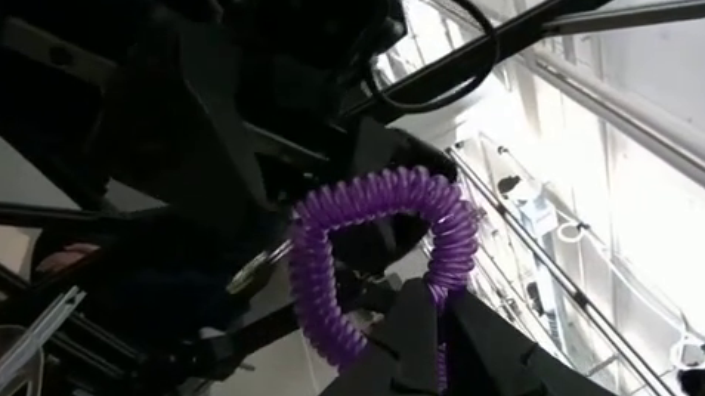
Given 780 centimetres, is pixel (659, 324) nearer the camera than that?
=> yes
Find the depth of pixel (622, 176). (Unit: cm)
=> Around 305.0 centimetres.
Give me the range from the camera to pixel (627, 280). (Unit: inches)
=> Maybe 136.0 inches.
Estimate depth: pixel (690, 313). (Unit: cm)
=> Depth: 302.2 centimetres.
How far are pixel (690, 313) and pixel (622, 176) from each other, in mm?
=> Straight line: 1072 millimetres.
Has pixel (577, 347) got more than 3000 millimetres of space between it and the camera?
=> yes
